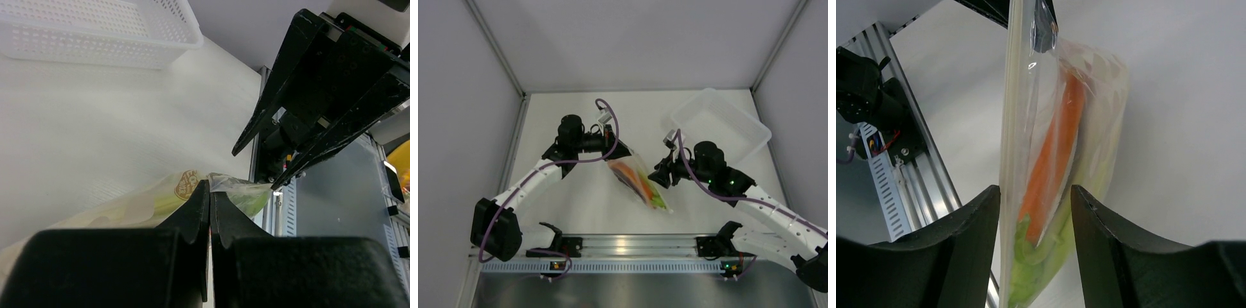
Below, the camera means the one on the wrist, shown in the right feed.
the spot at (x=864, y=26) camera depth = 61 centimeters
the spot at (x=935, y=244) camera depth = 7 centimeters
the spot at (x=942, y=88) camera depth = 49 centimeters
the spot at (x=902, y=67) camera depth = 54 centimeters
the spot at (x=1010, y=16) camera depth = 13 centimeters
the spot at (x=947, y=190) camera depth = 41 centimeters
